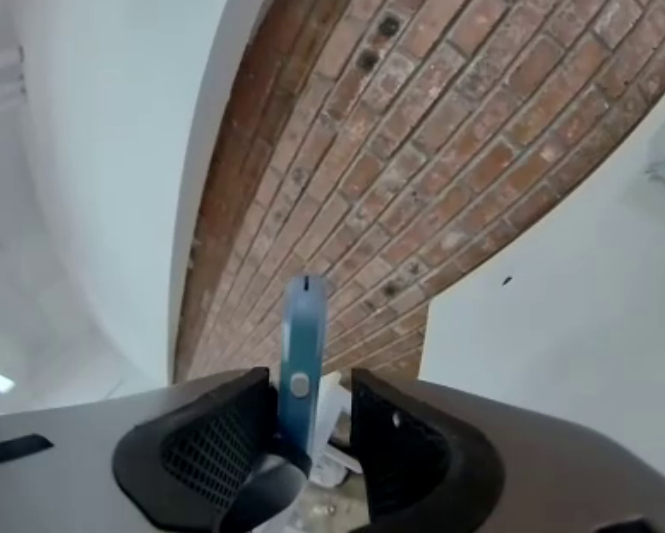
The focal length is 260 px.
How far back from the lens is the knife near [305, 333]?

0.097 meters

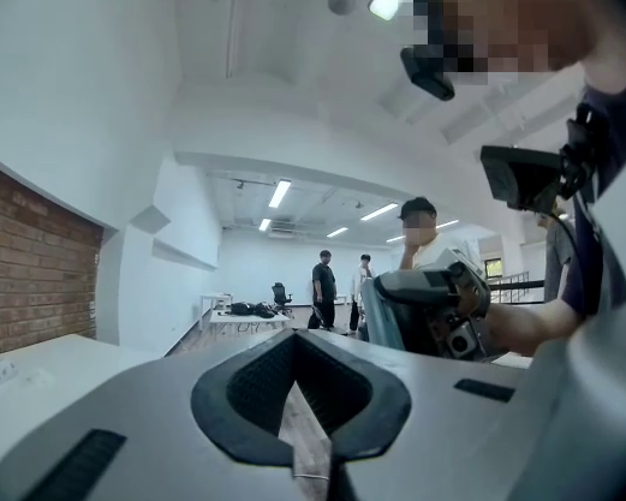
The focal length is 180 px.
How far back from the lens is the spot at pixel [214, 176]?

2.644 meters

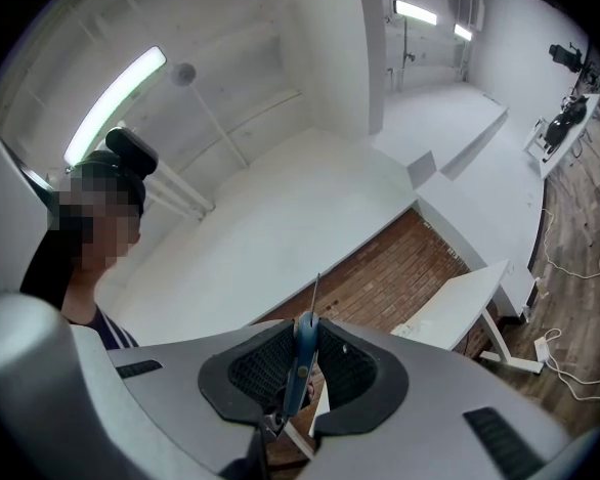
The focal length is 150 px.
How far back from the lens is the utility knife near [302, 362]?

0.088 meters

